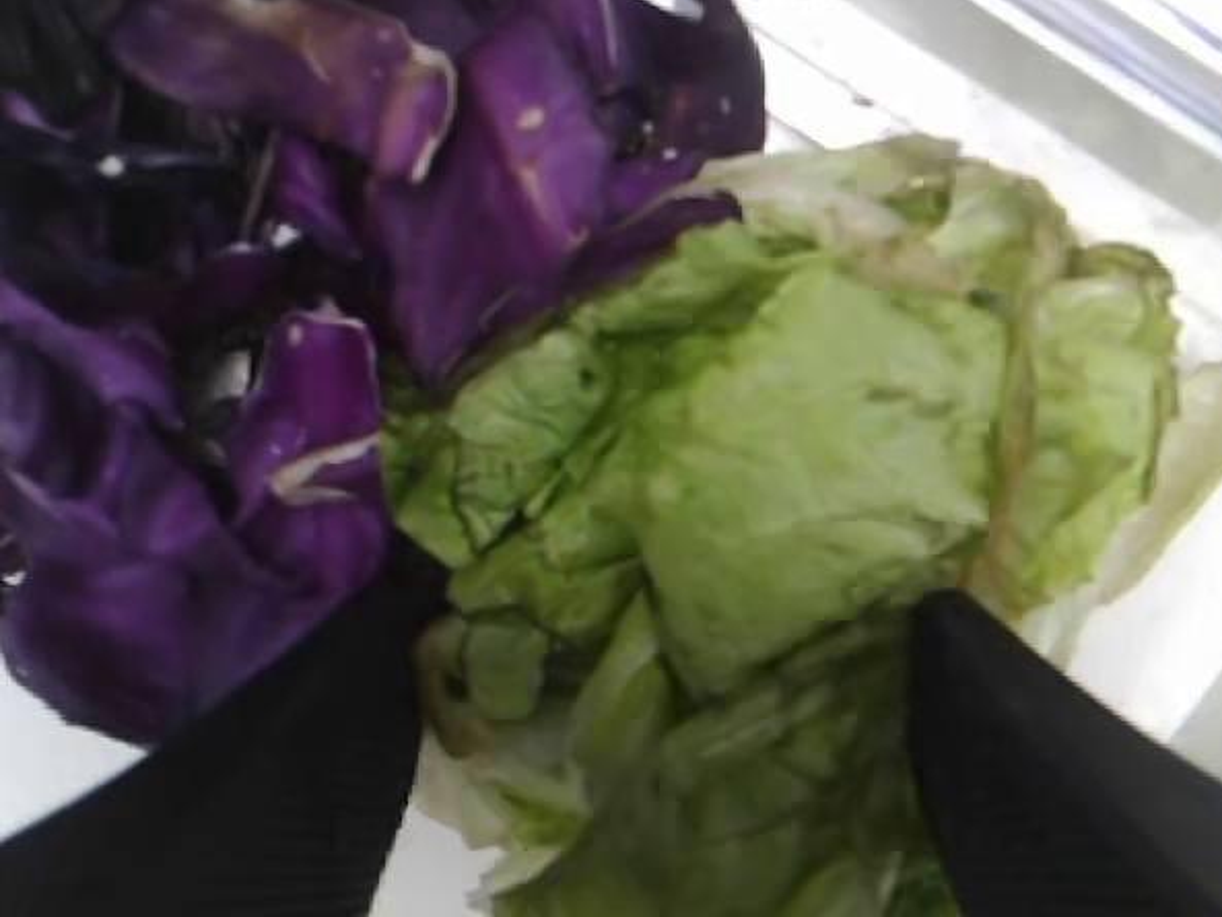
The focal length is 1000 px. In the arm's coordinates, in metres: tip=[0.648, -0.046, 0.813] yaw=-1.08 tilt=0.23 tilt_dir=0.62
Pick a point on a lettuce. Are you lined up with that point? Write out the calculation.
Lettuce: at (784, 464)
Where the gripper would land: (663, 669)
Error right in the picture ≈ 0.012 m
Error up in the picture ≈ 0.027 m
Picture right, in the arm's axes = (cos(yaw), sin(yaw)) = (cos(-1.08), sin(-1.08)) = (0.471, -0.882)
Picture up, in the arm's axes = (-sin(yaw), cos(yaw)) = (0.882, 0.471)
Move = error right × picture right + error up × picture up = 0.012 × (0.471, -0.882) + 0.027 × (0.882, 0.471) = (0.029, 0.002) m
New position = tip + move = (0.648, -0.046) + (0.029, 0.002) = (0.677, -0.044) m
Length of the move = √(0.029² + 0.002²) = 0.029 m
Lined up (within 0.02 m)? 0.029 ≥ 0.02, so no
